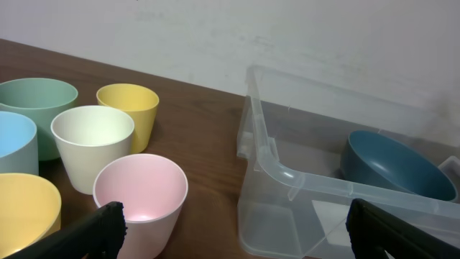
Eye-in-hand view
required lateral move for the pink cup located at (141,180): left
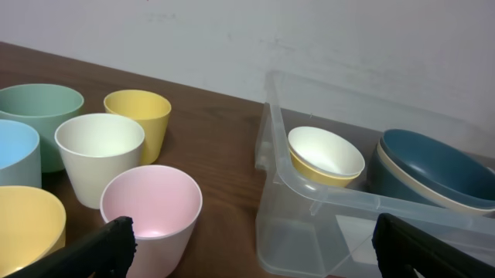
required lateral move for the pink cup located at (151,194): left
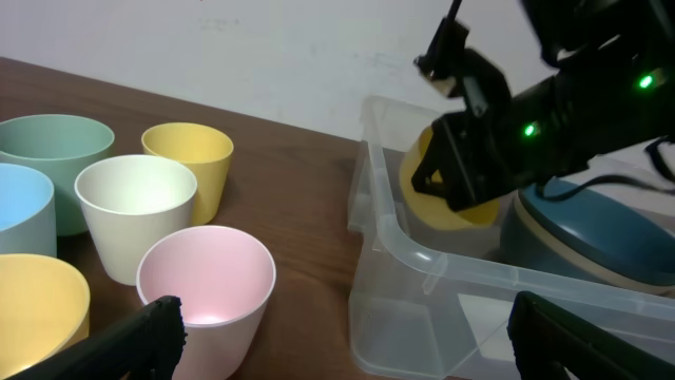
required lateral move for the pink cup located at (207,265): left
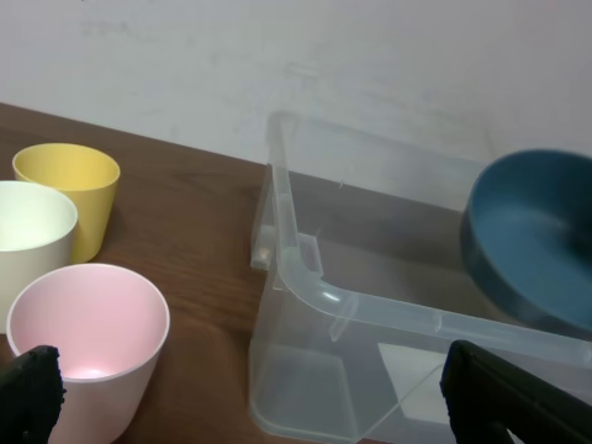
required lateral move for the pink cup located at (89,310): left
